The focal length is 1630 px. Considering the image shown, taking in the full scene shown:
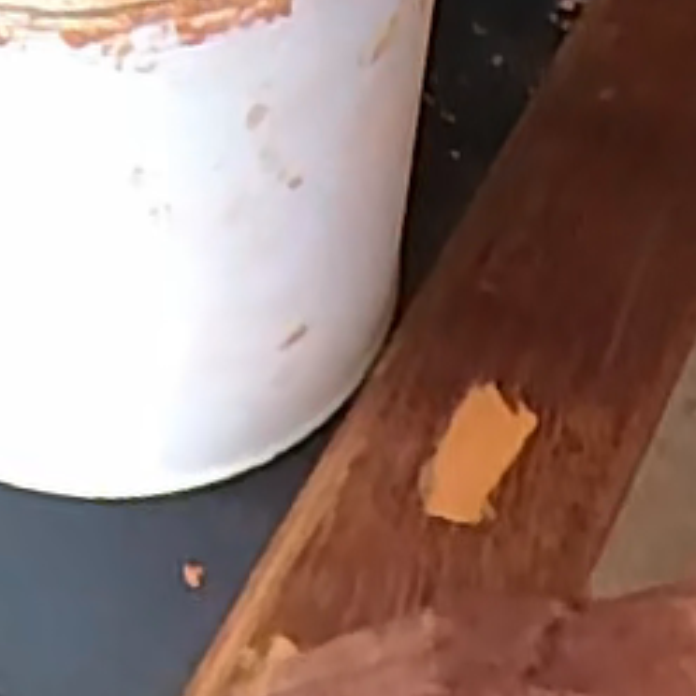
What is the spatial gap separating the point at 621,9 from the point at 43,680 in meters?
0.320

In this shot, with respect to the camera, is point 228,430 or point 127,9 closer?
point 127,9

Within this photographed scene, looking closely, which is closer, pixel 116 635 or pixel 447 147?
pixel 447 147

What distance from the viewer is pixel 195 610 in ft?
2.012

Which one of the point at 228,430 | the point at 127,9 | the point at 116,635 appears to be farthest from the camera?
the point at 116,635

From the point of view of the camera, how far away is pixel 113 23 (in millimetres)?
309

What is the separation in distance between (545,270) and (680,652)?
0.170 meters

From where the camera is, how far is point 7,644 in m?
0.599

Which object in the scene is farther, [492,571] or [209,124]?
[492,571]

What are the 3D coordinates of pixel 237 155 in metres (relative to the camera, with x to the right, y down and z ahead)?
(-0.025, -0.043, 0.361)

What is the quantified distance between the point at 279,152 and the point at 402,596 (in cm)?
13.1

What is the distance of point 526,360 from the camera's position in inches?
18.87

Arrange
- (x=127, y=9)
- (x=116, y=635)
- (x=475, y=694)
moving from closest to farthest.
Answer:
(x=127, y=9), (x=475, y=694), (x=116, y=635)

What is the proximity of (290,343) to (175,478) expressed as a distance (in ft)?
0.182

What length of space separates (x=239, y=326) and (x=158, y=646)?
9.10 inches

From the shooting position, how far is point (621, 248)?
1.669 feet

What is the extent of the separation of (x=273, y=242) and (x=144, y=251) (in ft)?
0.111

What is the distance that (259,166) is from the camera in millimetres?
367

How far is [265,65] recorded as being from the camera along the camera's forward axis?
1.110 feet

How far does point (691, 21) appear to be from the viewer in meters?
0.564

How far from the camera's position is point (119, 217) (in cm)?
36.6

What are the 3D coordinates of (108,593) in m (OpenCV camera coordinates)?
(-0.089, 0.090, 0.603)

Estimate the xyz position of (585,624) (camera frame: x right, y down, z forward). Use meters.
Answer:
(0.051, 0.059, 0.363)
